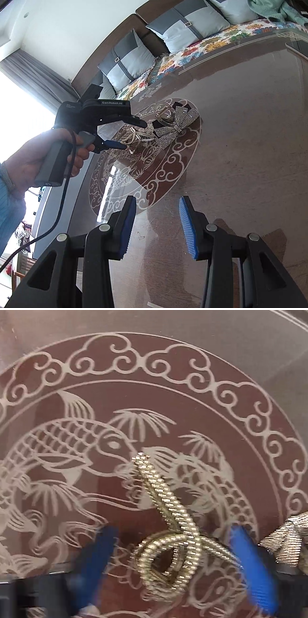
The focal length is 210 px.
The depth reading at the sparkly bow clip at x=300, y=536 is 0.112 m.
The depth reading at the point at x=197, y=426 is 0.142 m.
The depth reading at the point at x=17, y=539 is 0.117 m.
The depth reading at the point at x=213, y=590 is 0.127 m.
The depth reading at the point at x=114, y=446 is 0.133 m.
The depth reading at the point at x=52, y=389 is 0.133 m.
